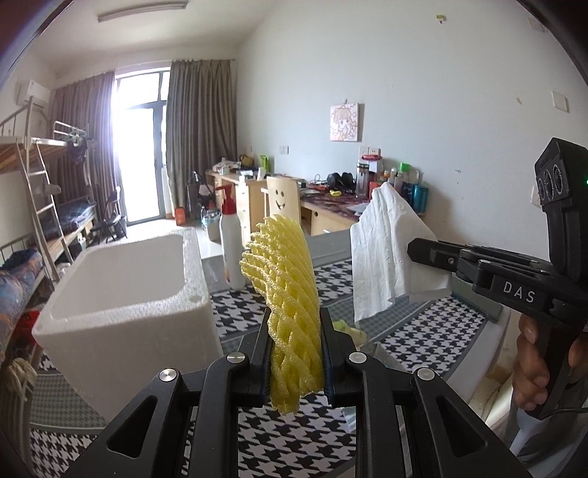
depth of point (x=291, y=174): 221.6 centimetres.
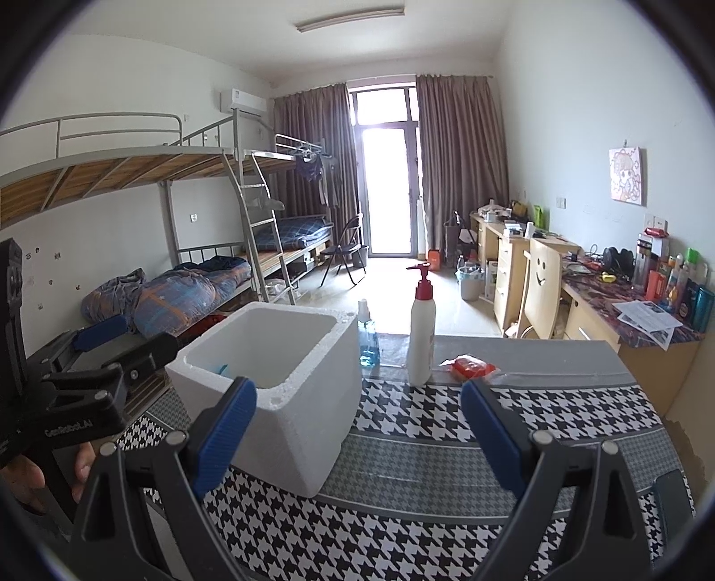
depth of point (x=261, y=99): 290.9 centimetres.
